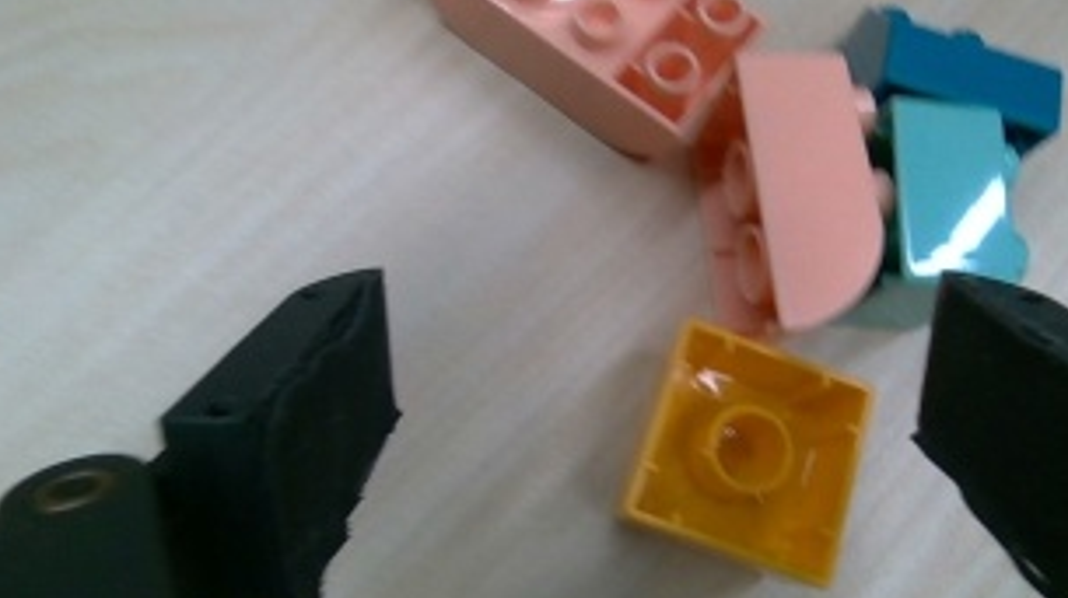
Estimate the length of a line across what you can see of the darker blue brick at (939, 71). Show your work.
Real size: about 4.3 cm
Opposite edges: (843, 40), (1059, 110)
Size in the image = sqrt((1059 - 843)^2 + (110 - 40)^2) = 227 px
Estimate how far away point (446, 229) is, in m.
0.14
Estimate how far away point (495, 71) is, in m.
0.16
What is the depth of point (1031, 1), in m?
0.18
